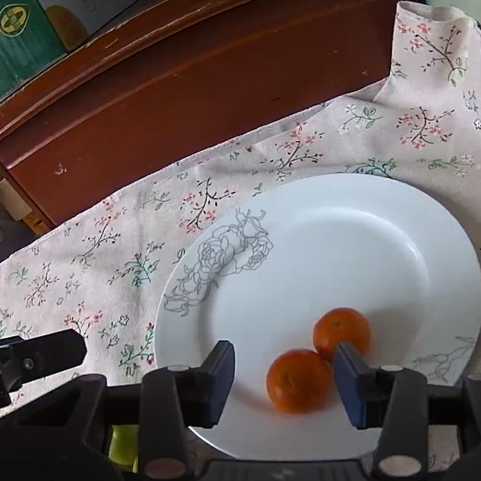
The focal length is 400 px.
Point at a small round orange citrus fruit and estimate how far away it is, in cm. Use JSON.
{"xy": [297, 377], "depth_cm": 18.6}
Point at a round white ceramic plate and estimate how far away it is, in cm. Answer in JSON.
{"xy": [312, 246], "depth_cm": 27.0}
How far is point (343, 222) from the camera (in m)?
0.273
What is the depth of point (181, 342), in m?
0.246
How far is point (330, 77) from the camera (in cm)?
34.3
